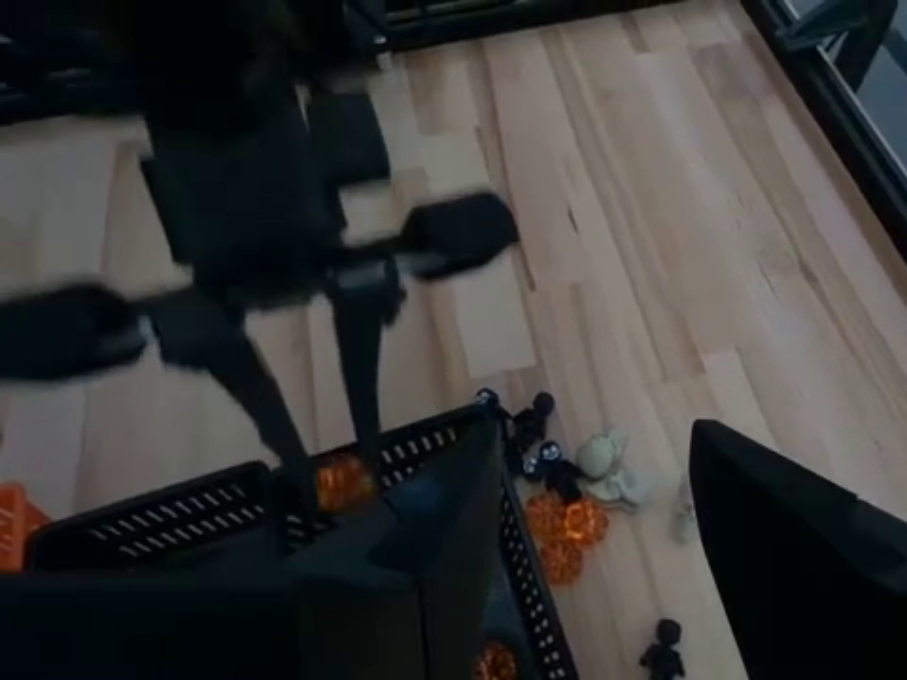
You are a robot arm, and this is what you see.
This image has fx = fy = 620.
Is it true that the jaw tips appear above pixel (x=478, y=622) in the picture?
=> Yes.
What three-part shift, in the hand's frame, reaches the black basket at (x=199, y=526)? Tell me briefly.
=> 18.3 centimeters to the left, 14.1 centimeters down and 16.4 centimeters forward in the hand's frame.
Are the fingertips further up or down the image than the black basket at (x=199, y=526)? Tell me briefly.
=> In the image, the fingertips appear further up.
